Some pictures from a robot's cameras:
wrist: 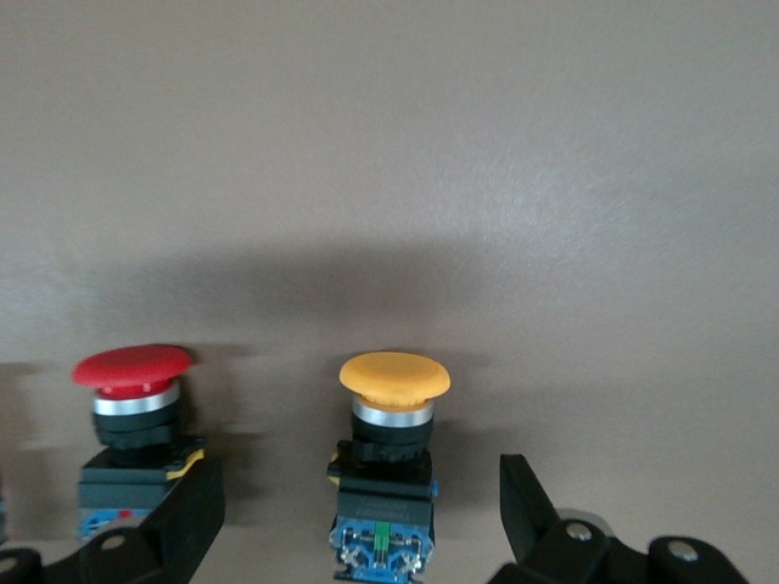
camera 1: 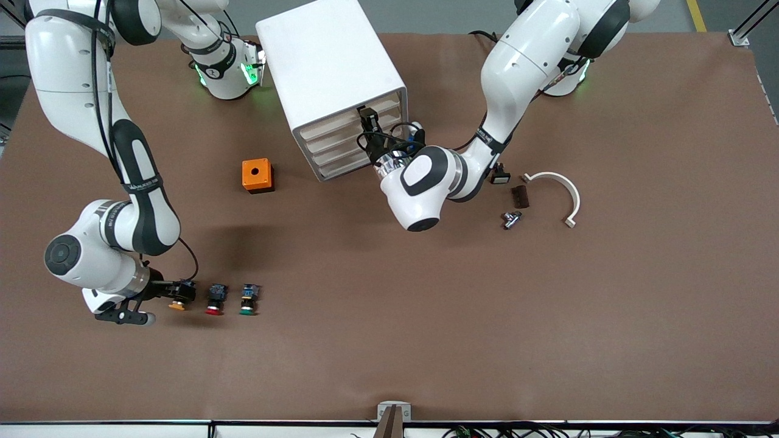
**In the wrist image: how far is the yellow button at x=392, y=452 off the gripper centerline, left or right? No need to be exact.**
11 mm to the right

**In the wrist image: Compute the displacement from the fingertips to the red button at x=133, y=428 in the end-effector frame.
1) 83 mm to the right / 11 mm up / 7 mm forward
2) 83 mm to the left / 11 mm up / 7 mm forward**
2

